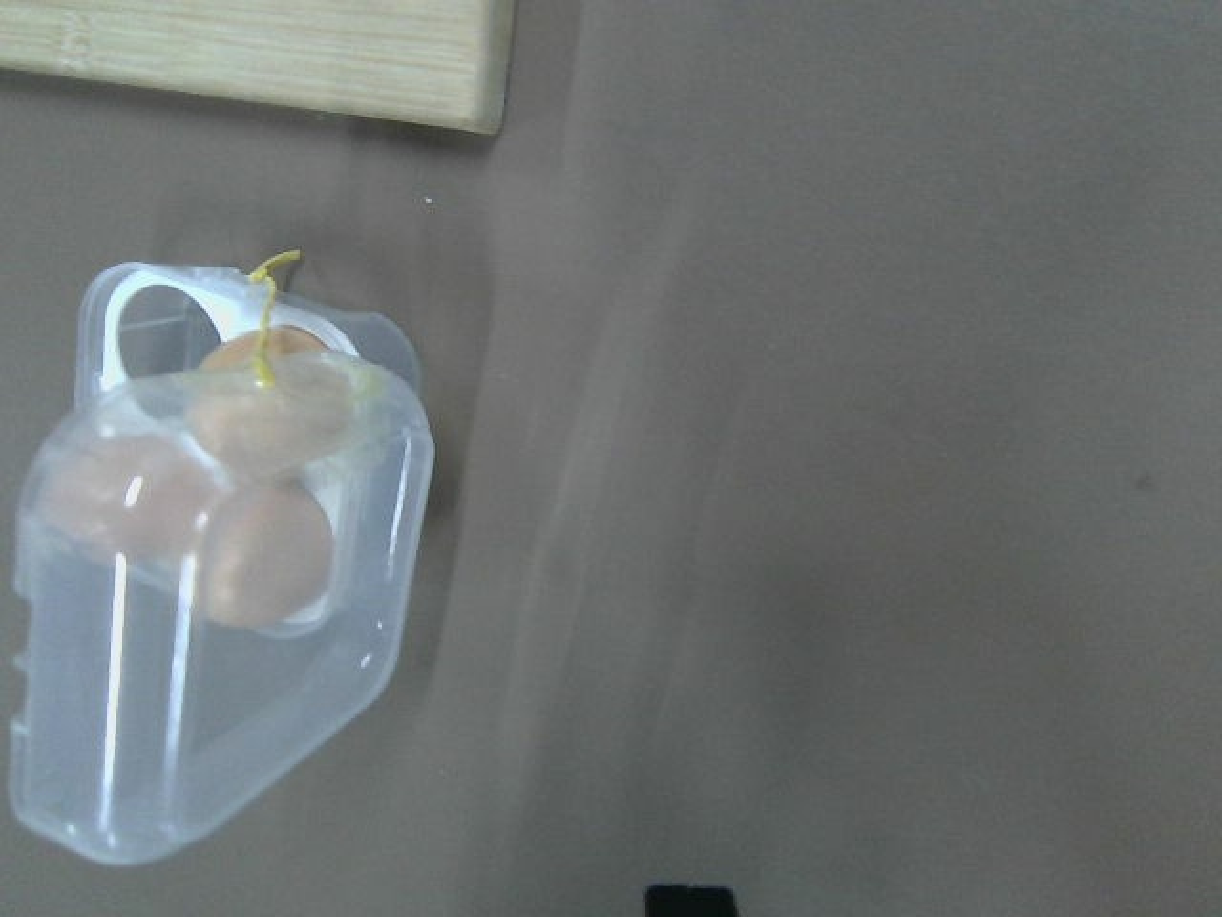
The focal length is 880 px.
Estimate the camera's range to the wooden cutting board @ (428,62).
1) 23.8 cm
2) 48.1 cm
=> 1) 23.8 cm
